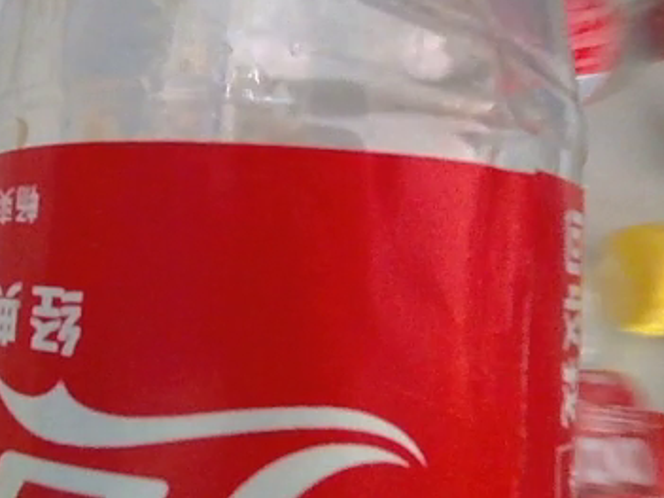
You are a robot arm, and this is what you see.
Quick one: how much further out is the point at [661, 385] than the point at [613, 489]?
9.9cm.
Quick one: how much further out is the point at [2, 17] than the point at [4, 211]?
19.4cm.
Quick one: how much further out is the point at [585, 307] than the point at [437, 239]?
26.8cm.
